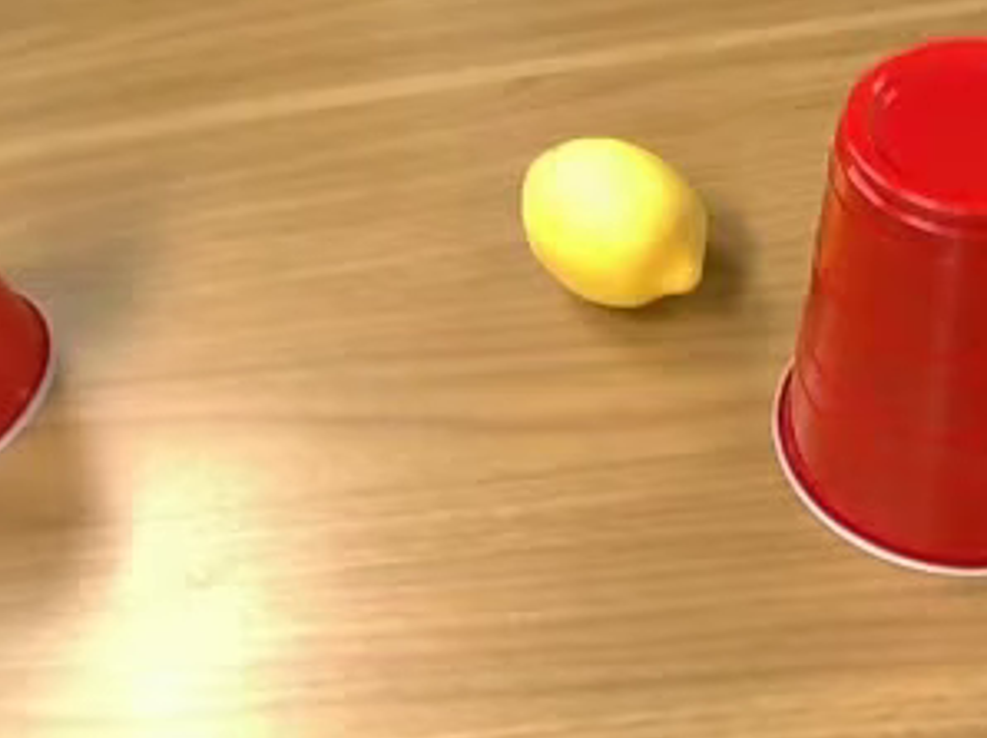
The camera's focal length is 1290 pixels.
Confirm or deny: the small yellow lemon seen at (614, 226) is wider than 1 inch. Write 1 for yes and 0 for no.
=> 1
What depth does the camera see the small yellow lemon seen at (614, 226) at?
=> ~0.387 metres
